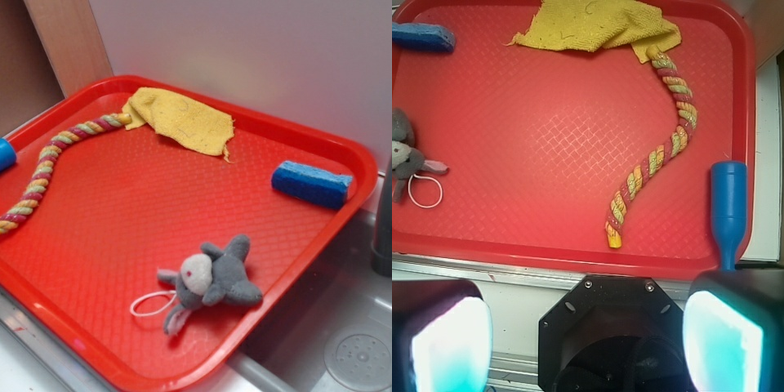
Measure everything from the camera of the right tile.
the cloth at <591, 24> camera depth: 279mm
the spot at pixel <399, 198> distance from lens: 281mm
range the spot at pixel <399, 198> to the cloth at <591, 24>: 280mm
the spot at pixel <718, 219> z-depth: 256mm
the spot at pixel <544, 35> z distance from camera: 292mm
the spot at pixel <718, 219> distance from the spot at pixel <557, 44>: 248mm
est. distance the spot at pixel <495, 152> to the spot at pixel <544, 35>: 141mm
